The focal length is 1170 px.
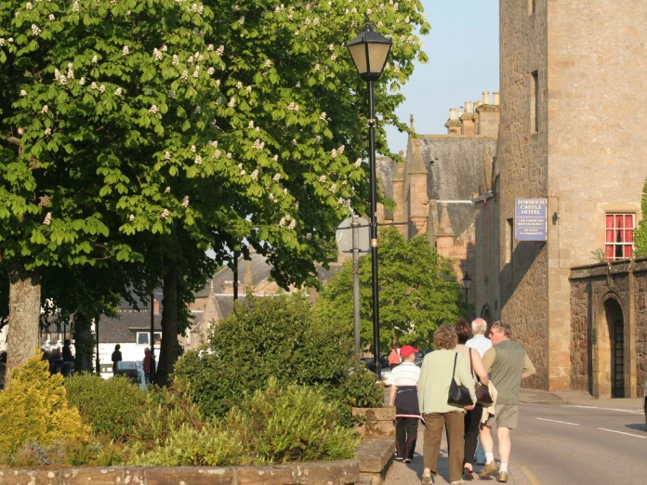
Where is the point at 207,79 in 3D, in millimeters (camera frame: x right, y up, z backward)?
(-1774, 2501, -17935)

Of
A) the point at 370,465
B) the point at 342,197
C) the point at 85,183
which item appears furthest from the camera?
the point at 342,197

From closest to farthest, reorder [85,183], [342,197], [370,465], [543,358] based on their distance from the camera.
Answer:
[370,465] < [85,183] < [342,197] < [543,358]

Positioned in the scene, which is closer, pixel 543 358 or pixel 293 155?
pixel 293 155

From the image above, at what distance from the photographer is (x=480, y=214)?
60322mm

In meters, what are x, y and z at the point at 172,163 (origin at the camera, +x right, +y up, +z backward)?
(-2.45, 1.27, -18.98)

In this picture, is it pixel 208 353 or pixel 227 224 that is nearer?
pixel 208 353

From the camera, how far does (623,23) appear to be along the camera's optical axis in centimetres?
4229

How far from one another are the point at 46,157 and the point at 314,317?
259 inches

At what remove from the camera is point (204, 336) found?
13.8m

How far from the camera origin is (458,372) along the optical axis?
39.6 ft

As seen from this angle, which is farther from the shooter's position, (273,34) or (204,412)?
(273,34)

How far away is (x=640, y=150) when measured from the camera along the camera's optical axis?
42.0m

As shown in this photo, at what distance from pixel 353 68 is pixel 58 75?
29.8 feet

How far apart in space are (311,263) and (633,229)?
17949 mm

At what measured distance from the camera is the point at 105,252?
20.1 metres

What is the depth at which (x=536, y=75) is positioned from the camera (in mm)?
43697

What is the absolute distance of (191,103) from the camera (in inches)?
716

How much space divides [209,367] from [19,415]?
234 cm

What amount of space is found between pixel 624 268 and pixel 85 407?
1050 inches

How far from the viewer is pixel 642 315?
119 feet

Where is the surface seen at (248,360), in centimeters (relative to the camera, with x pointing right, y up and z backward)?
(-81, -127, -1258)

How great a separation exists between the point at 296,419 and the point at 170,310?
17059mm
